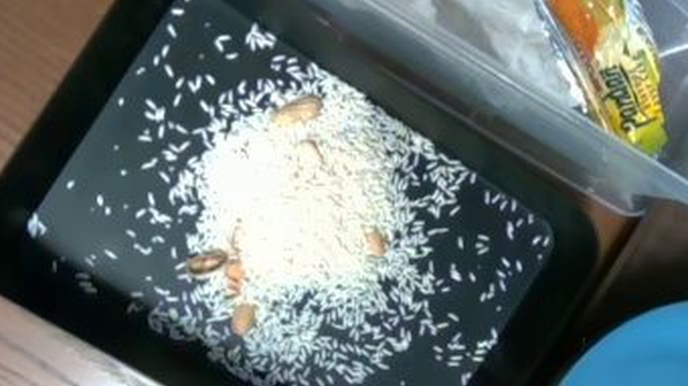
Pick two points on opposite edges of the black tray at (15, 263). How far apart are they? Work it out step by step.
True size ≈ 29.8 cm
Edge pixels: (55, 91), (535, 370)
Apparent size = √((535 - 55)² + (370 - 91)²) = 555 px
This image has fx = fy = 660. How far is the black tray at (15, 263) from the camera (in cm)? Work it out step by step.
Depth = focal length × true size / apparent size = 660 × 29.8 / 555 = 35.4 cm
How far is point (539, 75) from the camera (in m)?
0.349
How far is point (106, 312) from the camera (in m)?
0.345
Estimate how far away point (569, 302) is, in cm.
38.5
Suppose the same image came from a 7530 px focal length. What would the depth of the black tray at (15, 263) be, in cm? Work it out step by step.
Depth = focal length × true size / apparent size = 7530 × 29.8 / 555 = 404.3 cm
